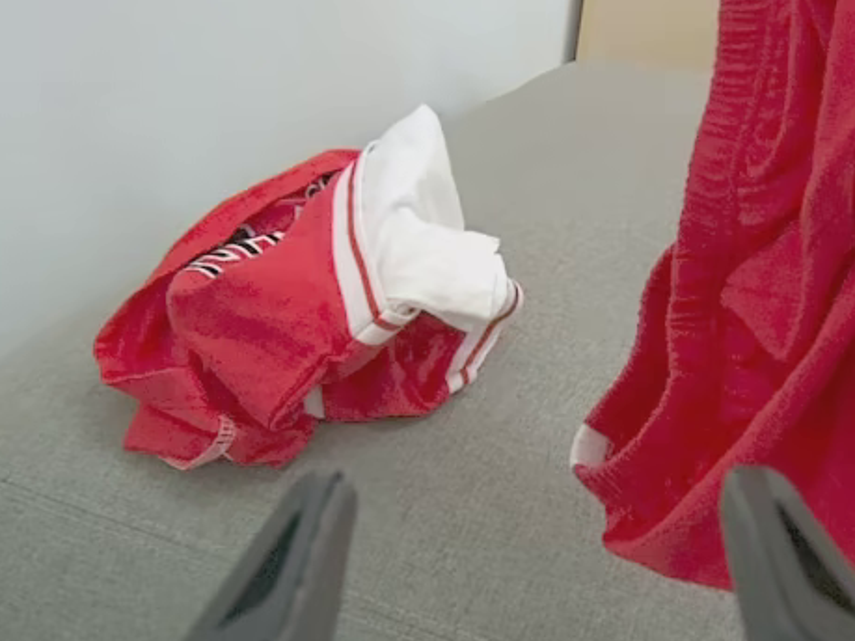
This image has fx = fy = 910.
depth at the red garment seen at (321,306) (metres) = 0.37
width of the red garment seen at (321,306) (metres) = 0.16
